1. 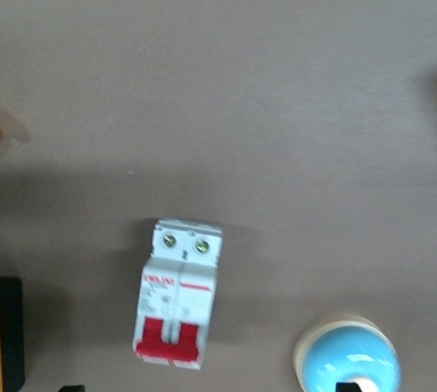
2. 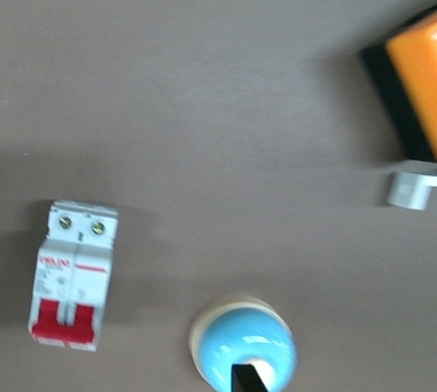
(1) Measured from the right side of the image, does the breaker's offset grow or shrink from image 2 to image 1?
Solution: Shrink.
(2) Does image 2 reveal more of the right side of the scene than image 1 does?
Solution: Yes.
